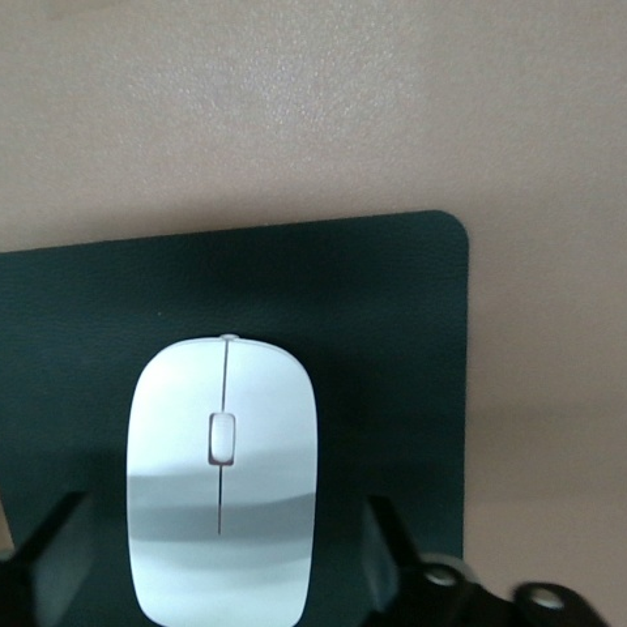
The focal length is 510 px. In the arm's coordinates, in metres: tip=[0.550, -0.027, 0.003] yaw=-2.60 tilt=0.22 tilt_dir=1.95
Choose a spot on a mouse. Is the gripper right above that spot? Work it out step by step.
Mouse: pixel (221, 477)
Going straight down, the gripper lands at: (228, 510)
Error right in the picture ≈ -0.002 m
Error up in the picture ≈ 0.015 m
Picture right, in the arm's axes = (cos(yaw), sin(yaw)) = (cos(-2.60), sin(-2.60)) = (-0.857, -0.516)
Picture up, in the arm's axes = (-sin(yaw), cos(yaw)) = (0.516, -0.857)
Move = error right * picture right + error up * picture up = -0.002 * (-0.857, -0.516) + 0.015 * (0.516, -0.857) = (0.009, -0.012) m
Target = tip + move = (0.550, -0.027) + (0.009, -0.012) = (0.559, -0.039) m
Distance to move = sqrt(0.009^2 + (-0.012)^2) = 0.015 m
Lined up (within 0.02 m)? 0.015 < 0.02, so yes
